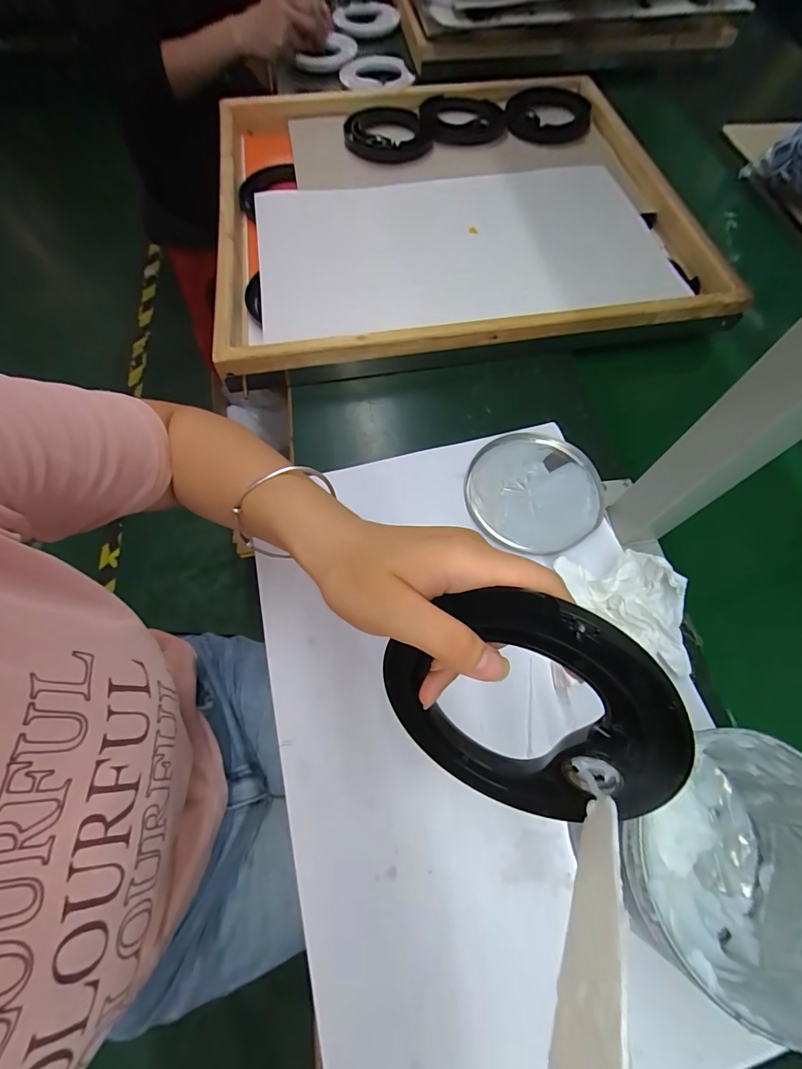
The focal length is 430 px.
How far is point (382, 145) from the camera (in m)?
0.68
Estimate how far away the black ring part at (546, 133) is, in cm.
69.5
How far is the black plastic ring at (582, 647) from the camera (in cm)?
19.9
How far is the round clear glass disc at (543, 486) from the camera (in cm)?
42.5
